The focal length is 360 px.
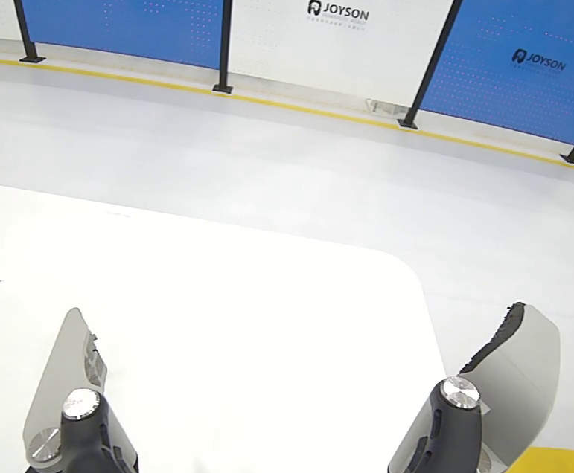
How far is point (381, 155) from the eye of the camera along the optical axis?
7.412 feet

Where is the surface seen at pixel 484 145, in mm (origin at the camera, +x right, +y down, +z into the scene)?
(1490, -711, 2762)

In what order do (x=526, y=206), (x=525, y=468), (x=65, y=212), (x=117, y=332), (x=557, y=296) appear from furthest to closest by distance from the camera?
(x=526, y=206) → (x=557, y=296) → (x=525, y=468) → (x=65, y=212) → (x=117, y=332)

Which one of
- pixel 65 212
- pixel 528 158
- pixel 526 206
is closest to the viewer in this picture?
pixel 65 212

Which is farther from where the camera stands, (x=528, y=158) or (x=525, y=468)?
(x=528, y=158)

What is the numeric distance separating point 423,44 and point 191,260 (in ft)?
8.23

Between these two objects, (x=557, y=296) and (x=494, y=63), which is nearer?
(x=557, y=296)

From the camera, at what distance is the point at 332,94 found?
8.289 ft

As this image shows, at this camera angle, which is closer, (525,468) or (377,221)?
(525,468)

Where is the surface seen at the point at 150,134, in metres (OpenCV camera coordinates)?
(-0.709, -0.526, 1.883)

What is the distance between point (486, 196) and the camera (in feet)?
7.02

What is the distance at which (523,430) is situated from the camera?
0.08 metres

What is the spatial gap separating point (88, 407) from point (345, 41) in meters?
2.60

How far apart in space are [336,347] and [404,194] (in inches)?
69.88

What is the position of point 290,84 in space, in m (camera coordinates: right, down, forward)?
(0.008, -1.020, 2.489)

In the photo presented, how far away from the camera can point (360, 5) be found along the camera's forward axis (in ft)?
7.31

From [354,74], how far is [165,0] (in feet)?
3.93

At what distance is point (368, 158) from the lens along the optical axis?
2194mm

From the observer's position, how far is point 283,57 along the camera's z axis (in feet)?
7.77

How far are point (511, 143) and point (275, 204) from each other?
7.264 ft

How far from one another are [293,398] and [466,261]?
1561 millimetres

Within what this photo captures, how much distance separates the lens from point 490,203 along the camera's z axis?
2081mm

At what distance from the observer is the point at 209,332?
1.068 ft
